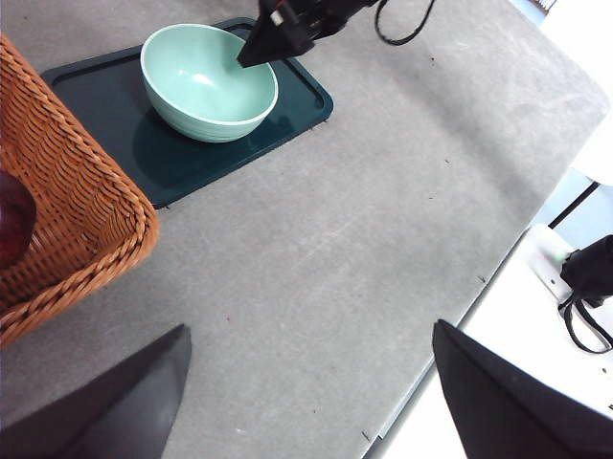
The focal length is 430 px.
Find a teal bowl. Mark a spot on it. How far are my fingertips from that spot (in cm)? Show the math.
Where the fingertips would meet: pixel (317, 334), depth ≈ 12.3 cm
Teal bowl: pixel (214, 99), depth ≈ 44.7 cm
Ahead = object depth - fingertip depth = 44.7 - 12.3 = 32.4 cm
Right of the fingertips ≈ -10.3 cm
Down from the fingertips ≈ -16.4 cm
Distance = √(ahead² + right² + down²) = √(32.4² + (-10.3)² + (-16.4)²) = 37.7 cm
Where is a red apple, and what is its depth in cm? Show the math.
Position in the image: (17, 206)
Opposite edges: (18, 181), (18, 260)
Apparent size = 260 - 181 = 79 px
Real size ≈ 5.0 cm
Distance from the camera = focal length × real size / apparent size = 430 × 5.0 / 79 = 27.2 cm
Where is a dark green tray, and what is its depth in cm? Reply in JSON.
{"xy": [170, 164], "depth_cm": 39.4}
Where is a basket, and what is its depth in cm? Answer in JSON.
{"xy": [97, 222], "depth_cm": 31.8}
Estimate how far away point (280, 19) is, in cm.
36.8
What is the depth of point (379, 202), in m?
0.47
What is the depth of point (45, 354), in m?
0.29
